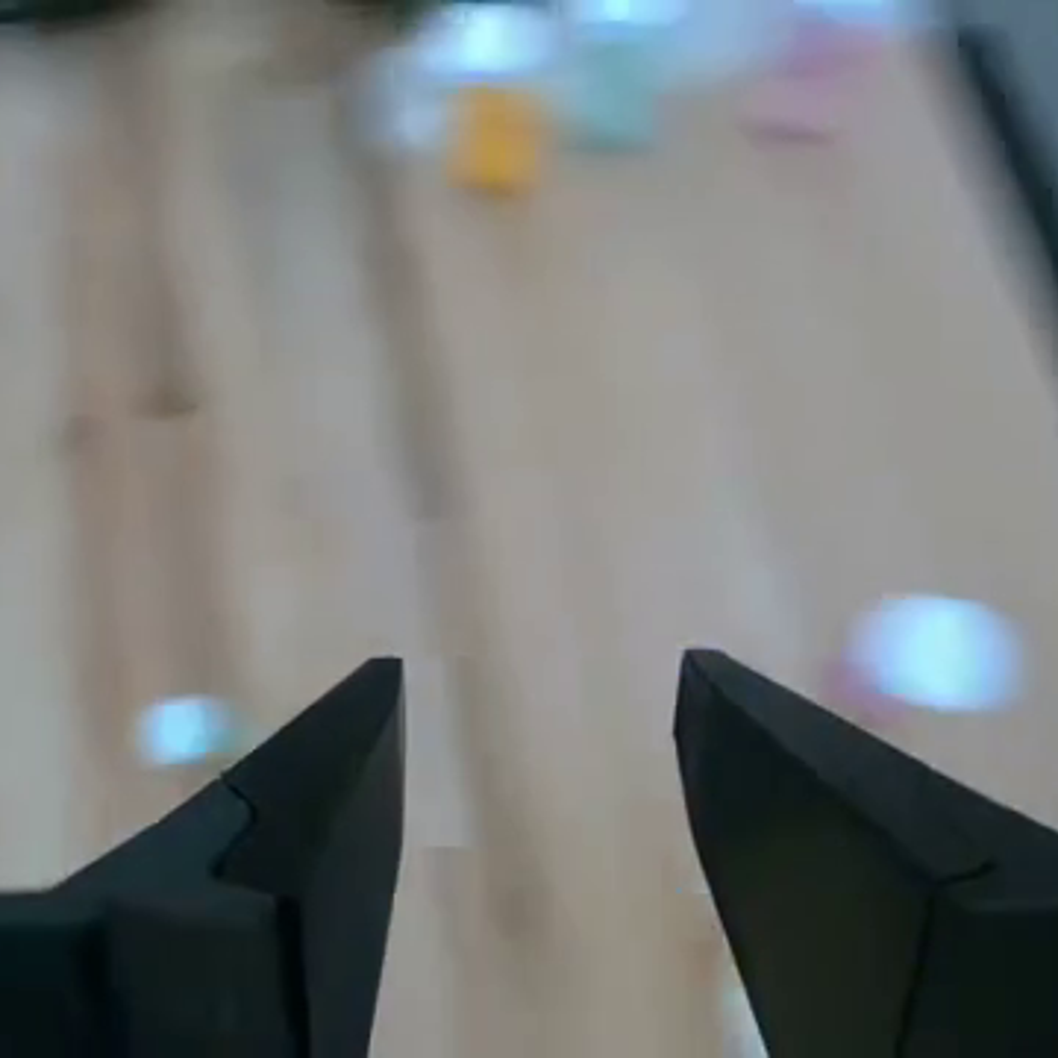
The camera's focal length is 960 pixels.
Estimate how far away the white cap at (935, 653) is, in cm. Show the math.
True span ≈ 4.5 cm
Edges: (856, 653), (1018, 653)
Apparent span = 1018 - 856 = 162 px
Depth = focal length * true span / apparent span = 960 * 4.5 / 162 = 26.7 cm
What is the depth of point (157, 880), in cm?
6.0
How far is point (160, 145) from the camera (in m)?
0.537
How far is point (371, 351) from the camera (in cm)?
48.6
